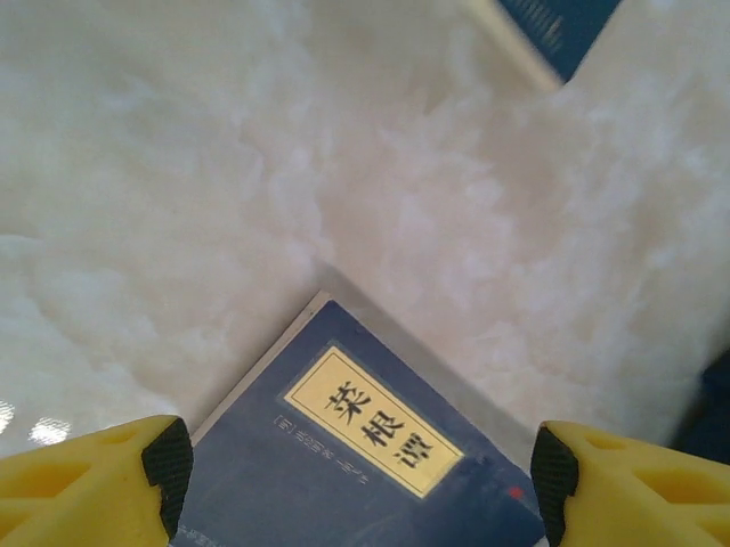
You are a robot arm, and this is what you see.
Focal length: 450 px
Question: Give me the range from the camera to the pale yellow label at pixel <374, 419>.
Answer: 20.5 cm

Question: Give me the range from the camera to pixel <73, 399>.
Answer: 16.8 cm

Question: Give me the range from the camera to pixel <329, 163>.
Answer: 18.4 cm

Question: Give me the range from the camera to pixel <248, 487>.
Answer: 19.0 cm

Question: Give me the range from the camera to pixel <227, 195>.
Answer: 17.3 cm

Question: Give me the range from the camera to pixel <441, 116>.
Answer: 19.7 cm

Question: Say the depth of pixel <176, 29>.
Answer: 15.6 cm

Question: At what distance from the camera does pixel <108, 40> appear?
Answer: 15.0 cm

